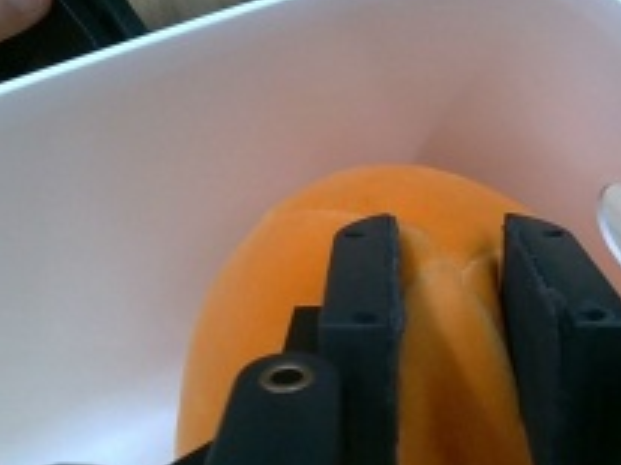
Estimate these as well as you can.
Query: Range to the point at (415, 385)? Roughly is fine.
Result: approx. 0.09 meters
Query: Tell me which of the point at (148, 313) and the point at (349, 100) is more distant from the lens.
Result: the point at (148, 313)
Query: Can you tell how far the point at (166, 1) is from the camera? Roughly is fine.
Result: approx. 0.36 meters
Query: Compute the depth of the point at (361, 10) in camera coordinates. Roughly is fine.
Result: approx. 0.14 meters
Query: what depth is the point at (160, 10) at
Roughly is fine.
Result: approx. 0.35 meters
